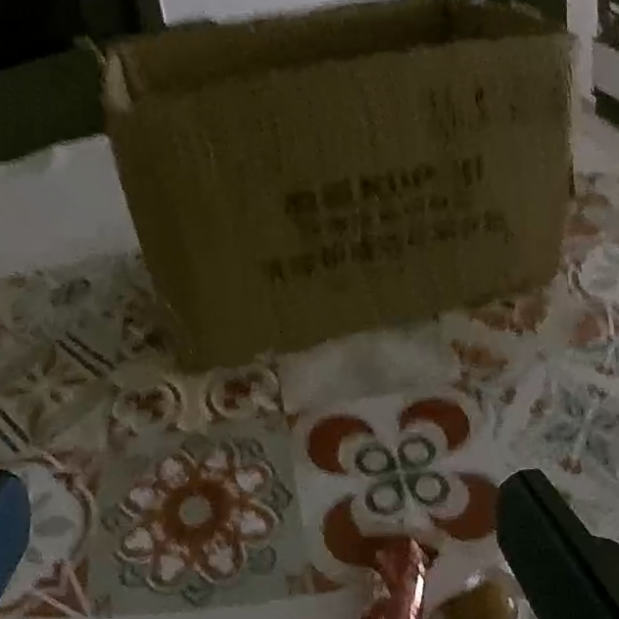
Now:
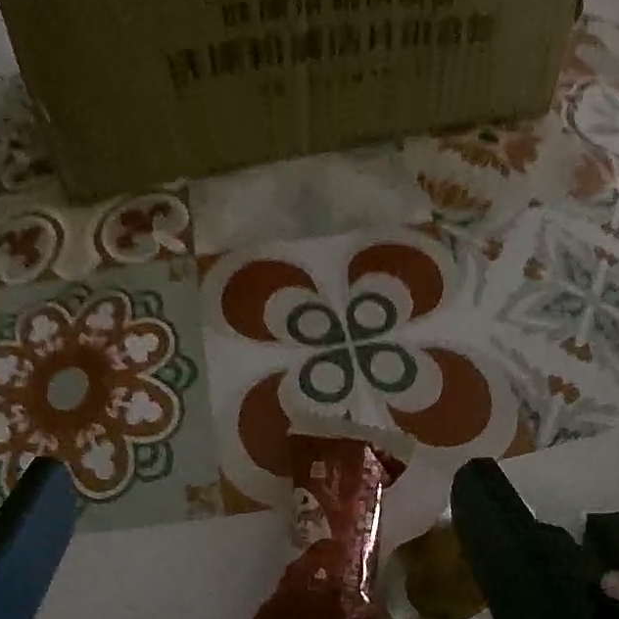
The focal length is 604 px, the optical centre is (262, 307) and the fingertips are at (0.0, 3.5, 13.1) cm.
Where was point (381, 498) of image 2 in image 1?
[423, 573]
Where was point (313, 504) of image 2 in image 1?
[377, 577]
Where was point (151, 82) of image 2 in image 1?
[248, 283]
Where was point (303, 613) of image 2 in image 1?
out of view
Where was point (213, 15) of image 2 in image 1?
[293, 233]
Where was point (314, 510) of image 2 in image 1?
[378, 581]
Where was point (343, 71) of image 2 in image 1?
[390, 266]
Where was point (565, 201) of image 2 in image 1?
[567, 350]
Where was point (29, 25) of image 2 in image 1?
[157, 242]
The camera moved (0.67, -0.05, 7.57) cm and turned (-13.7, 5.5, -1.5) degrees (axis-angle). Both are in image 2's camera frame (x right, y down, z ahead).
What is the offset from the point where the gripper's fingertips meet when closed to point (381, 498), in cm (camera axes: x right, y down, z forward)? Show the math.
Match in image 1: (423, 573)
Lens distortion: too large to triangulate
Depth by eye ~ 14.1 cm
Right of the camera ~ 2.9 cm
Down from the camera ~ 4.7 cm
From the fingertips = (right, down, depth) - fingertips = (2.9, 4.7, 14.1) - (0.0, 3.5, 13.1) = (2.9, 1.2, 1.0) cm
If I closed now, would that point be between the fingertips? maybe
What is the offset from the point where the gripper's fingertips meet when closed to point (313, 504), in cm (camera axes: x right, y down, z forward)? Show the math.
Match in image 1: (377, 577)
Lens distortion: too large to triangulate
Depth by eye ~ 13.7 cm
Right of the camera = (x - centre x) * depth / focal length = (313 - 262) * 13.7 / 604 = 1.2 cm
Down from the camera = (y - centre y) * depth / focal length = (504 - 307) * 13.7 / 604 = 4.5 cm
From the fingertips = (right, down, depth) - fingertips = (1.2, 4.5, 13.7) - (0.0, 3.5, 13.1) = (1.2, 1.0, 0.6) cm
If I closed now, would that point be between the fingertips? maybe
